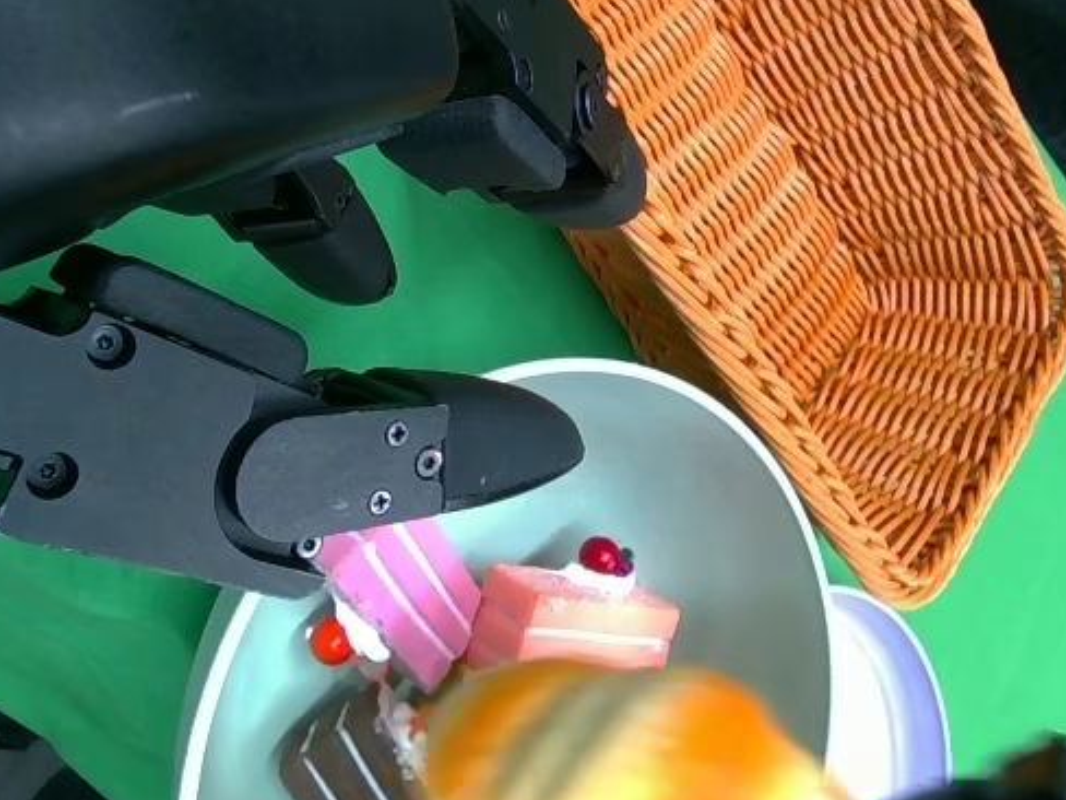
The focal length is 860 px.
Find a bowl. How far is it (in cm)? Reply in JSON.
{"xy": [673, 479], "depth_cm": 27.9}
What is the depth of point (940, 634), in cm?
45.2
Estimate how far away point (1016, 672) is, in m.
0.486
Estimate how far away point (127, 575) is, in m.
0.248
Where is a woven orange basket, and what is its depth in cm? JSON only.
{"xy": [853, 245], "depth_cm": 39.4}
